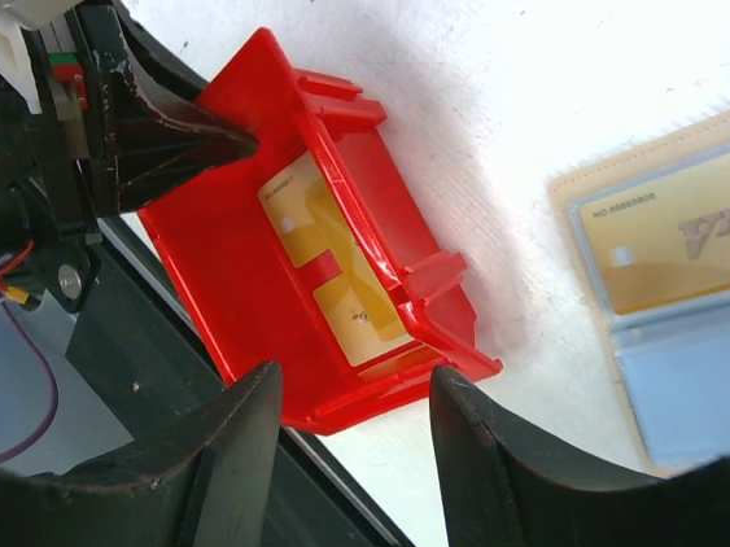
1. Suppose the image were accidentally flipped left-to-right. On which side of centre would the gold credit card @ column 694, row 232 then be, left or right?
left
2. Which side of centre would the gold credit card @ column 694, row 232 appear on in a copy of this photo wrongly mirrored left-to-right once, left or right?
left
